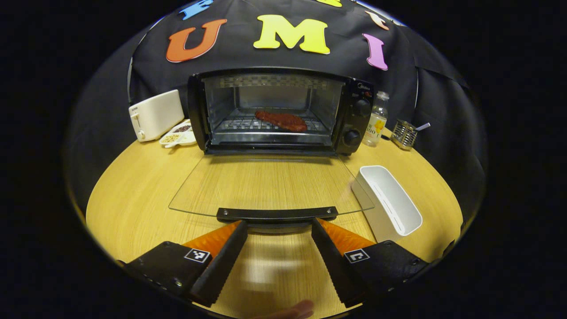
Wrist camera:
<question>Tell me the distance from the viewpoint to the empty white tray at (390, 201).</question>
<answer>Roughly 7.2 in from the viewpoint.</answer>
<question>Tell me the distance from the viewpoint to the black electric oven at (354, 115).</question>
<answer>Roughly 8.6 in from the viewpoint.</answer>
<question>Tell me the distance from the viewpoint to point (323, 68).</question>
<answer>Roughly 17.9 in from the viewpoint.</answer>
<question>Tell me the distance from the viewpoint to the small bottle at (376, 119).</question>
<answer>Roughly 11.9 in from the viewpoint.</answer>
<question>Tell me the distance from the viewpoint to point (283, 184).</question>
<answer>Roughly 8.7 in from the viewpoint.</answer>
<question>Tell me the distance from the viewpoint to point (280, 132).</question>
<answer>Roughly 10.8 in from the viewpoint.</answer>
